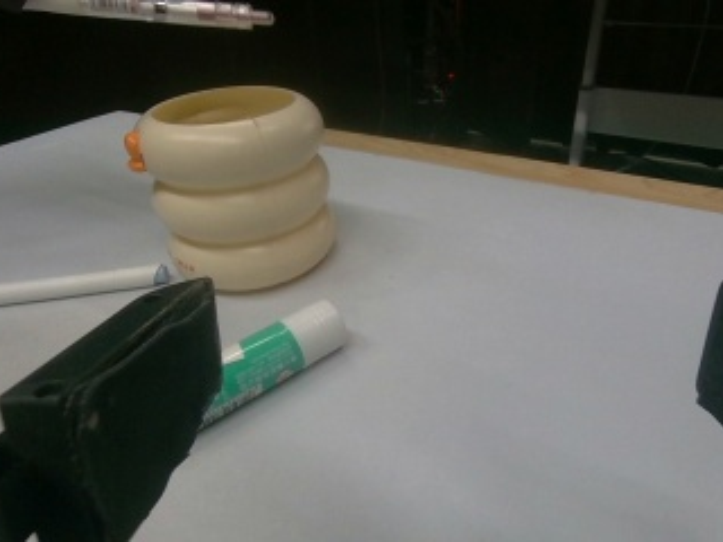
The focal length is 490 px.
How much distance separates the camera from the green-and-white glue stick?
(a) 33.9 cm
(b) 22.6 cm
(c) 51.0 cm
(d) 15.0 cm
b

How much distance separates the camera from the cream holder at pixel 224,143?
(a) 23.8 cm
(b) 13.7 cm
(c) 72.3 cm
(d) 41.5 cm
a

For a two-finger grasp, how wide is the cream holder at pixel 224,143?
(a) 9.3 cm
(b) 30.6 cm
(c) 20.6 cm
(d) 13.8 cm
a

